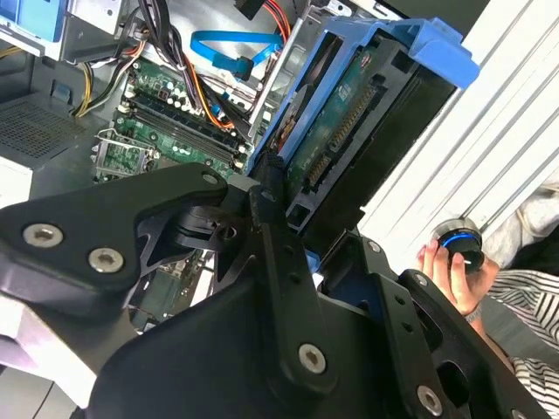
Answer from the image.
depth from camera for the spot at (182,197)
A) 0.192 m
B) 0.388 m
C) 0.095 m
C) 0.095 m
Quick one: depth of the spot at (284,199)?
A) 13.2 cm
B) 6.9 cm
A) 13.2 cm
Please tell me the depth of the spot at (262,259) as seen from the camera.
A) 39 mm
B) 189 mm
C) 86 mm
C) 86 mm
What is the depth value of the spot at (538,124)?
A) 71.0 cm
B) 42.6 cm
B) 42.6 cm
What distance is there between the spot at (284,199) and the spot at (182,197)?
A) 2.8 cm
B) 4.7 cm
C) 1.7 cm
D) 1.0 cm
B) 4.7 cm
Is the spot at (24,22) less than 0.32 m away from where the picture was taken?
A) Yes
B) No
A) Yes
